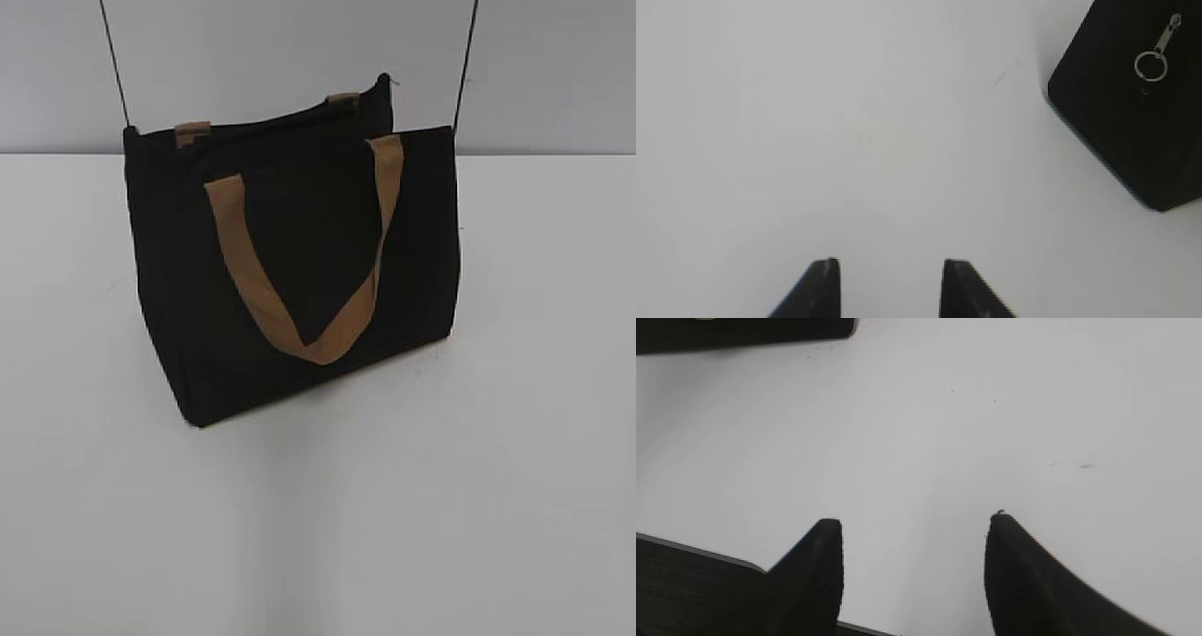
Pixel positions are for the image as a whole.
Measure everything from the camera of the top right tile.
(1) Is the tool tip left of the zipper near (x=1155, y=56)? Reply YES or NO.
Solution: YES
(2) From the tips of the fingers, how far forward along the approach axis is the zipper near (x=1155, y=56)?
Solution: 310 mm
